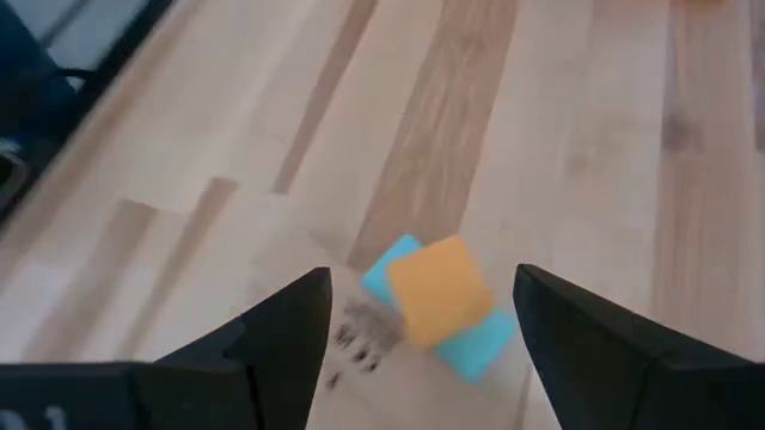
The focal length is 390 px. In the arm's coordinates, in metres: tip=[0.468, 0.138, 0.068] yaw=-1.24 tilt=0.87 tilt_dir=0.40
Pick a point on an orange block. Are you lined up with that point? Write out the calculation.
Orange block: at (442, 292)
Spot straight below the gripper: (423, 307)
Gap right in the image ≈ 0.007 m
Gap up in the image ≈ 0.005 m
Image right, in the arm's axes = (cos(yaw), sin(yaw)) = (cos(-1.24), sin(-1.24)) = (0.325, -0.946)
Image up, in the arm's axes = (-sin(yaw), cos(yaw)) = (0.946, 0.325)
Move = gap right × image right + gap up × image up = 0.007 × (0.325, -0.946) + 0.005 × (0.946, 0.325) = (0.007, -0.005) m
Goal = tip + move = (0.468, 0.138) + (0.007, -0.005) = (0.475, 0.133) m
Distance to move = √(0.007² + (-0.005)²) = 0.009 m
Lined up (within 0.02 m)? 0.009 < 0.02, so yes
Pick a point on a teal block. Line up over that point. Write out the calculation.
Teal block: at (375, 282)
Spot straight below the gripper: (423, 307)
Gap right in the image ≈ -0.018 m
Gap up in the image ≈ 0.020 m
Image right, in the arm's axes = (cos(yaw), sin(yaw)) = (cos(-1.24), sin(-1.24)) = (0.325, -0.946)
Image up, in the arm's axes = (-sin(yaw), cos(yaw)) = (0.946, 0.325)
Move = gap right × image right + gap up × image up = -0.018 × (0.325, -0.946) + 0.020 × (0.946, 0.325) = (0.013, 0.024) m
Goal = tip + move = (0.468, 0.138) + (0.013, 0.024) = (0.481, 0.162) m
Distance to move = √(0.013² + 0.024²) = 0.027 m
Lined up to begin with (within 0.02 m)? 0.027 ≥ 0.02, so no
